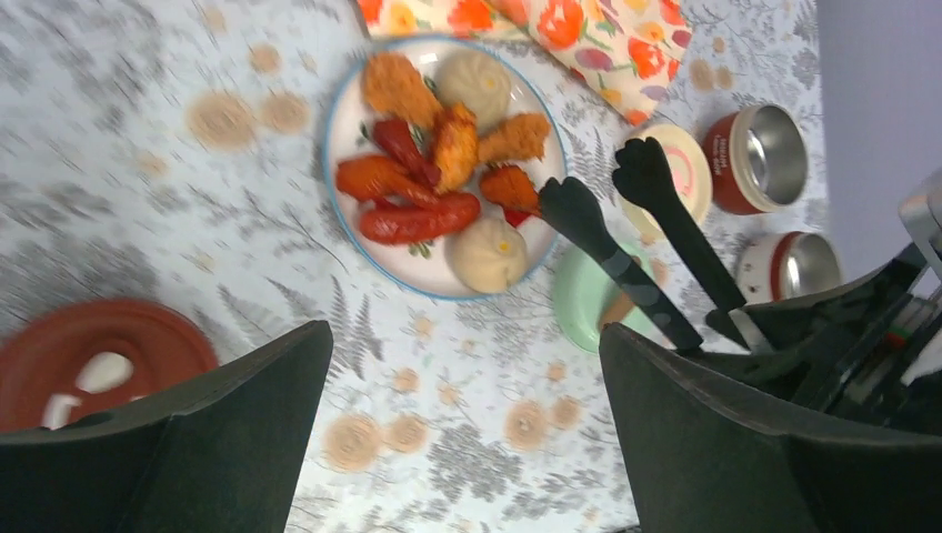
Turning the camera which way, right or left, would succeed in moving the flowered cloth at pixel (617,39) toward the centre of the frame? right
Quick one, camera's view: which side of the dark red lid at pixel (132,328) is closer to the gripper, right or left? right
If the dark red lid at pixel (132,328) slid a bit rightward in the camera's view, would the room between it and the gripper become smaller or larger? smaller
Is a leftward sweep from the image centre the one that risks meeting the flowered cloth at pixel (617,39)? no
